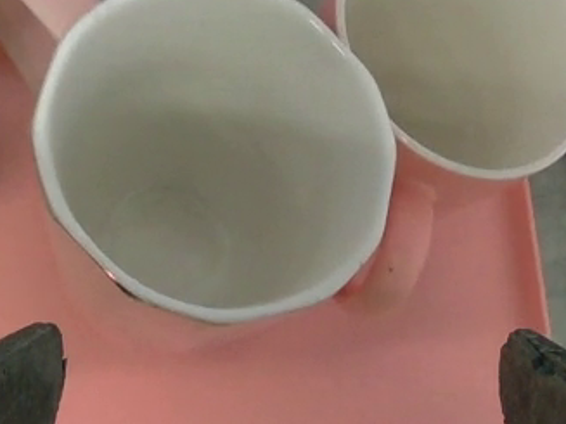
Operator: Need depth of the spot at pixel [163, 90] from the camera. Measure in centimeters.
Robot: 20.9 cm
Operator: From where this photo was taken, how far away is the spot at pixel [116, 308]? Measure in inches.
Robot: 7.4 in
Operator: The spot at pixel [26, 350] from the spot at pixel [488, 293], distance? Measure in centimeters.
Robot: 21.8 cm
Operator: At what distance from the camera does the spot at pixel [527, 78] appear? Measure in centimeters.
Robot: 23.2 cm
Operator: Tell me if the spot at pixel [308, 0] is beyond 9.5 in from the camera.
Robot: Yes
